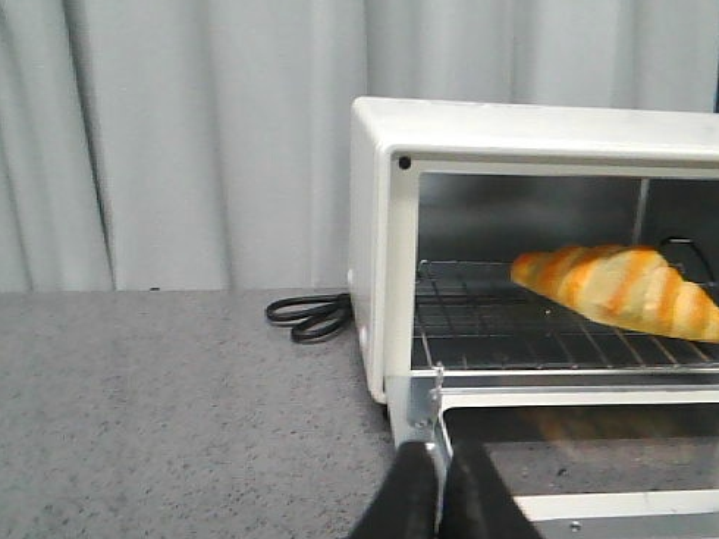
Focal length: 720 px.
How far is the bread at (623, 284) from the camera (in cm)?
50.8
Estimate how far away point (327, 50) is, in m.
0.649
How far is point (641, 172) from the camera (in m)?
0.469
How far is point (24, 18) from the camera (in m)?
0.583
